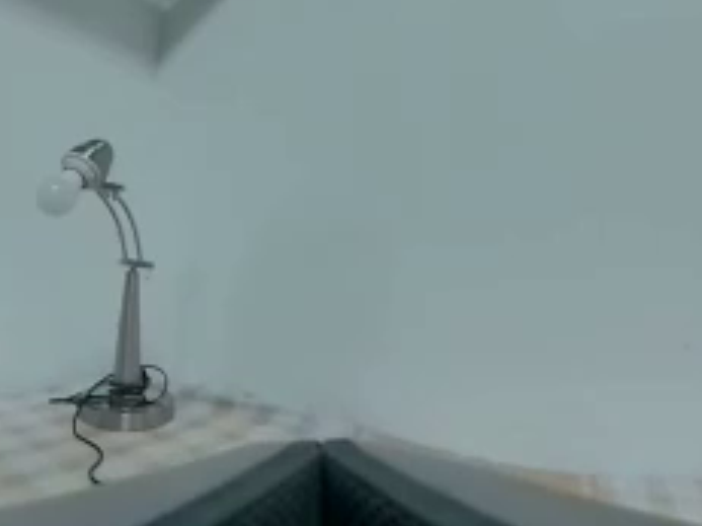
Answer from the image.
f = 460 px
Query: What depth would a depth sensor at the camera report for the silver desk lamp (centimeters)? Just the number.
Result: 63.0
